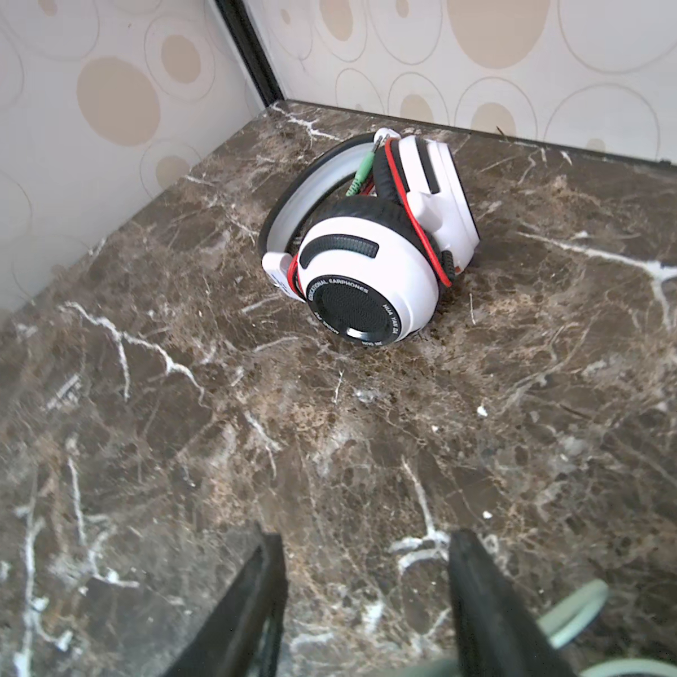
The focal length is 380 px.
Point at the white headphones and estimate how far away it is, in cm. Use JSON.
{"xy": [387, 247], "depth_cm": 21.7}
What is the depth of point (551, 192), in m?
0.32
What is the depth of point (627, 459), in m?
0.20
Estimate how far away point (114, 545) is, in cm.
26.7
